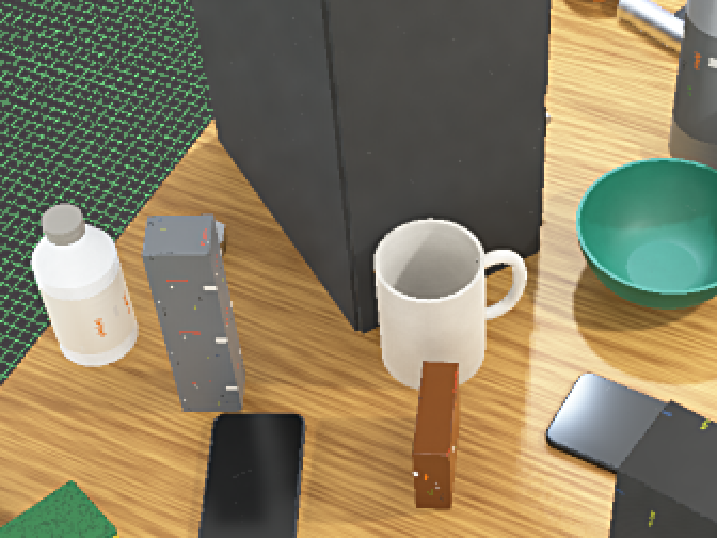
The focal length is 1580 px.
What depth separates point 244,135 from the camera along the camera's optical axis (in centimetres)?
132.0

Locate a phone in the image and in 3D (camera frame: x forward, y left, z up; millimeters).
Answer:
[250,500], at (1147, 79, -169)

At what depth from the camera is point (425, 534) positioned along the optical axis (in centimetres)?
112.7

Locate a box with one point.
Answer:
(681,530)

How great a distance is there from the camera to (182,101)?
9.263ft

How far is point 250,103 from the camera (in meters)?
1.261

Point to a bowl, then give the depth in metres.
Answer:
(666,231), 1.297 metres

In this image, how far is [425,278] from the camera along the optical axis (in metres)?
1.232

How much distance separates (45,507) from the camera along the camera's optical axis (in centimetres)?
112.5

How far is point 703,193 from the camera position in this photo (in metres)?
1.283

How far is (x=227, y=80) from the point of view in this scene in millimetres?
1296

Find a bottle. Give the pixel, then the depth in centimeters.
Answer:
(84, 289), 118.3 centimeters
